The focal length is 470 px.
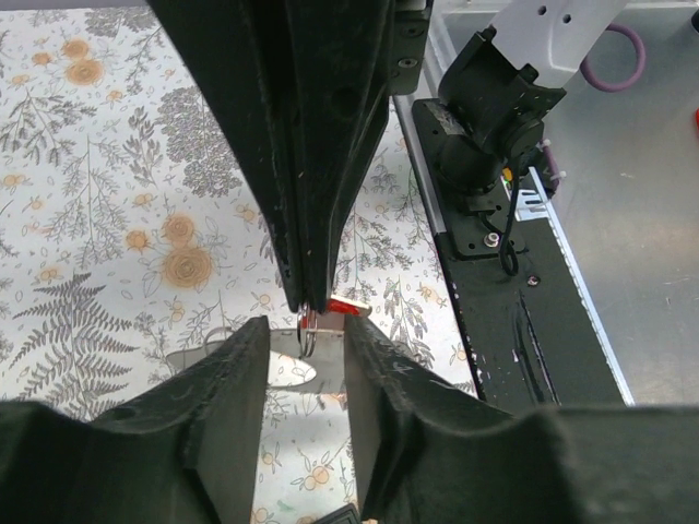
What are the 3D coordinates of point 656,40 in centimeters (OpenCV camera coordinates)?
(40.3, -29.1, 65.2)

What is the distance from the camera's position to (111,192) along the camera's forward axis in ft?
1.444

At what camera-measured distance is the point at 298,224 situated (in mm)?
137

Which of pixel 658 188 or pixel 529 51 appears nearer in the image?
pixel 529 51

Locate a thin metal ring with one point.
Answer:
[308, 328]

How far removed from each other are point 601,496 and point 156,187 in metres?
0.476

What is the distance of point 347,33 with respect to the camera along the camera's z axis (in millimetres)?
97

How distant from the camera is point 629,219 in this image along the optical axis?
0.508 m

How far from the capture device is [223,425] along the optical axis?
7.5 cm

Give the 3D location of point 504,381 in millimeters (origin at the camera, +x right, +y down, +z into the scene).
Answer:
(130, 102, 409)

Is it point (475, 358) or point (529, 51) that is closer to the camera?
point (529, 51)

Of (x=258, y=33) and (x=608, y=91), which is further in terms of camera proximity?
(x=608, y=91)

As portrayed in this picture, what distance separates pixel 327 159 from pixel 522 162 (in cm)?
45.3

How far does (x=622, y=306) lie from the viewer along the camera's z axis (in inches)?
18.05

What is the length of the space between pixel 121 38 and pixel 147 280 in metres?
0.323

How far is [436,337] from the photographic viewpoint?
1.377 feet

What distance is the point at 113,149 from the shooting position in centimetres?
46.3

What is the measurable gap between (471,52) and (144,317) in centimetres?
34.4
